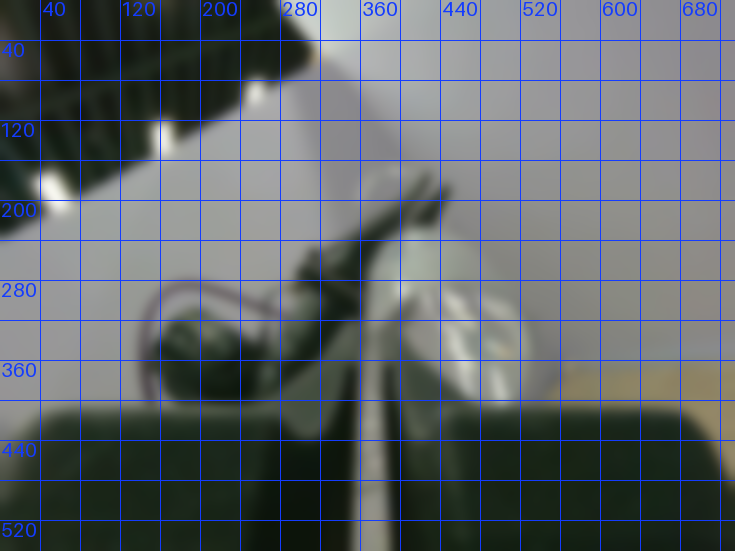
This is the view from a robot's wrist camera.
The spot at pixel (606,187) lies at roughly 29 in from the camera.
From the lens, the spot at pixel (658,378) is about 31 in away.
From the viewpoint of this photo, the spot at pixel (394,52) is 35 in away.
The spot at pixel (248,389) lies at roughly 12 in from the camera.
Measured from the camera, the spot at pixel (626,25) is 23 in away.
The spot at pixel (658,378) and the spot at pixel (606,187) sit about 14 in from each other.
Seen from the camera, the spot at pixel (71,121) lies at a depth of 96 in.
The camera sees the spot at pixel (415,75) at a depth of 35 in.
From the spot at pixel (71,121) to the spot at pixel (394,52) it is 92 in.
